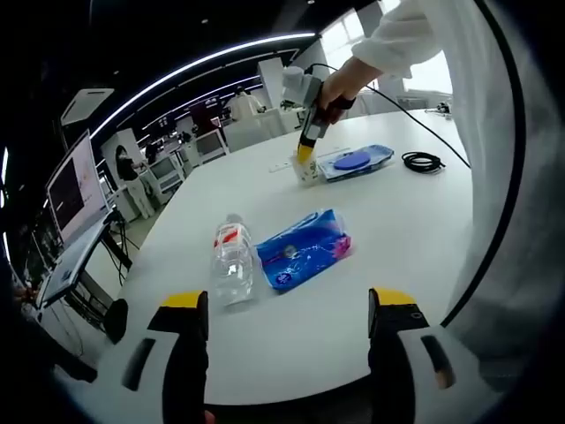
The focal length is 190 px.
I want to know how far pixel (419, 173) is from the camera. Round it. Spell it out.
thirty-seven centimetres
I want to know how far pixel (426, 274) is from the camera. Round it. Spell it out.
eighteen centimetres
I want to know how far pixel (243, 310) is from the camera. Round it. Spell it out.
twenty-two centimetres
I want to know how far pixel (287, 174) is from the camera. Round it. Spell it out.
fifty-six centimetres
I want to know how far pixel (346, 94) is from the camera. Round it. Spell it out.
twenty-nine centimetres
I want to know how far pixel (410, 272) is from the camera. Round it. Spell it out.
nineteen centimetres
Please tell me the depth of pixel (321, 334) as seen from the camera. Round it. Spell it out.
seventeen centimetres
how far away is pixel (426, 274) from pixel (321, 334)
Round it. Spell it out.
fifteen centimetres
